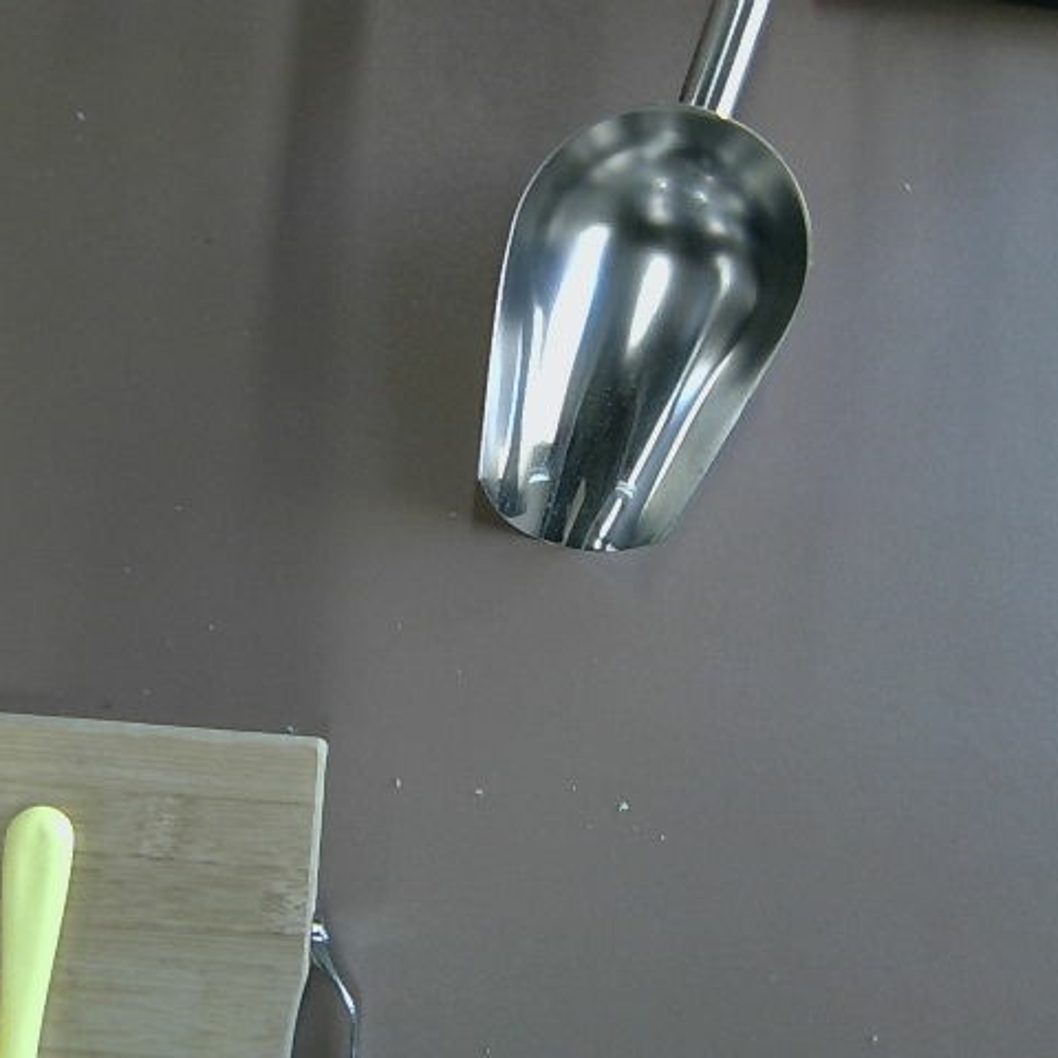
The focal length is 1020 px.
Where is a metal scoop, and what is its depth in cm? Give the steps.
Pixel: (662, 230)
Opposite edges: (510, 242), (795, 299)
Size in the image = sqrt((795 - 510)**2 + (299 - 242)**2) = 291 px
True size ~ 9.3 cm
Distance from the camera = focal length * true size / size in the image = 1020 * 9.3 / 291 = 32.6 cm
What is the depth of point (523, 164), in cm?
36.8
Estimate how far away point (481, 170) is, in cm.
36.8
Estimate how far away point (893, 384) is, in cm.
36.6
